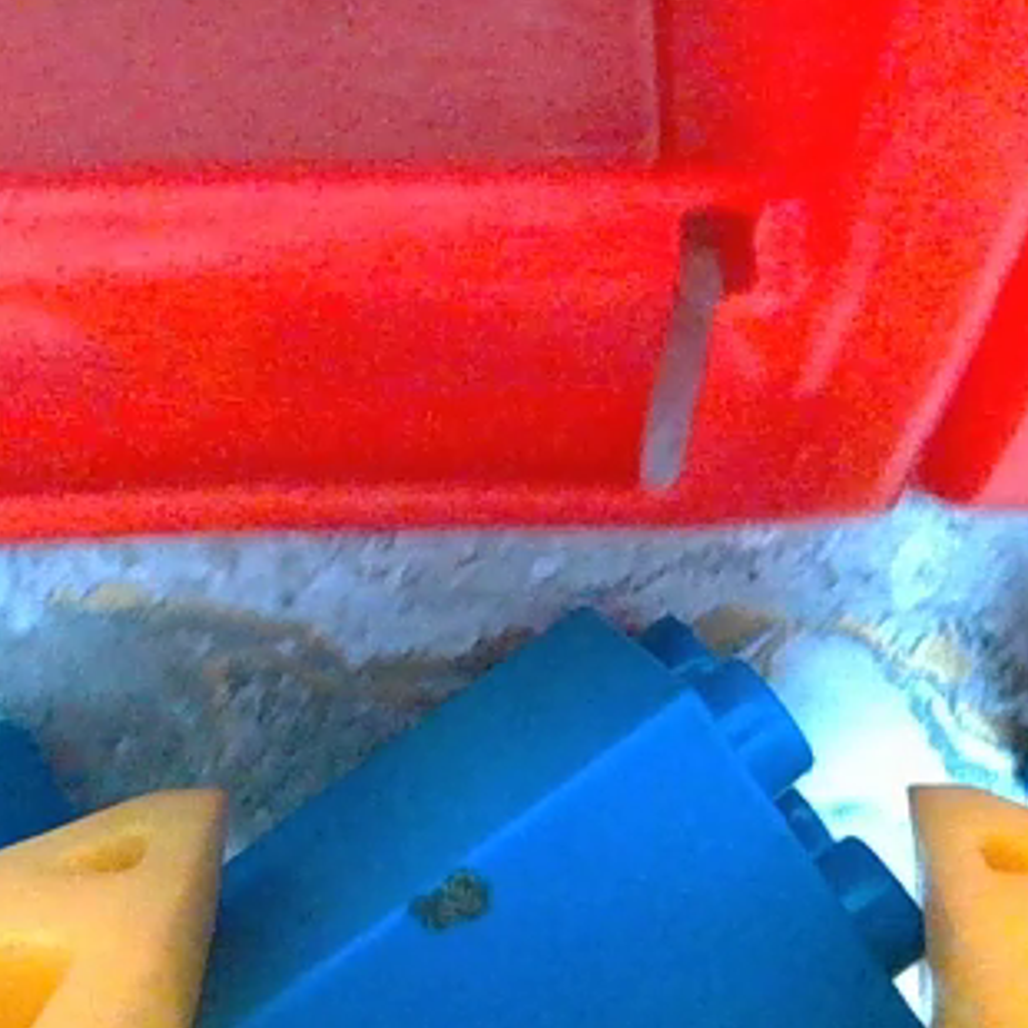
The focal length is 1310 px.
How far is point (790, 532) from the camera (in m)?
0.115
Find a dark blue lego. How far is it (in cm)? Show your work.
Position in the image: (568, 946)
Edges: (223, 897), (906, 897)
Span in the image = 906 - 223 = 683 px
Real span ~ 3.9 cm
Distance = focal length * real span / span in the image = 1310 * 3.9 / 683 = 7.5 cm
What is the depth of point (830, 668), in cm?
11.6
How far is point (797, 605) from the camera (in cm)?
11.5
